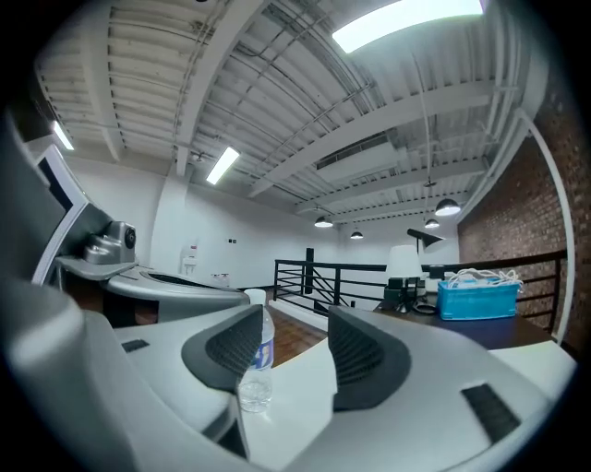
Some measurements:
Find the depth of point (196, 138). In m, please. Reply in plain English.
The depth is 1.79 m.
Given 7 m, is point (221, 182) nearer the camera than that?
yes
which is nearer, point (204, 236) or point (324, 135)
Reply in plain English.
It's point (324, 135).
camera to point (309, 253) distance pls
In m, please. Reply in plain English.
About 3.43 m from the camera.
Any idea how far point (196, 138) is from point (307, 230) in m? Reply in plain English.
The distance is about 4.02 m.
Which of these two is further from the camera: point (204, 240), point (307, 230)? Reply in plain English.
The farther one is point (307, 230).
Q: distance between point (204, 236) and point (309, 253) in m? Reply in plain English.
Straight line: 2.50 m.
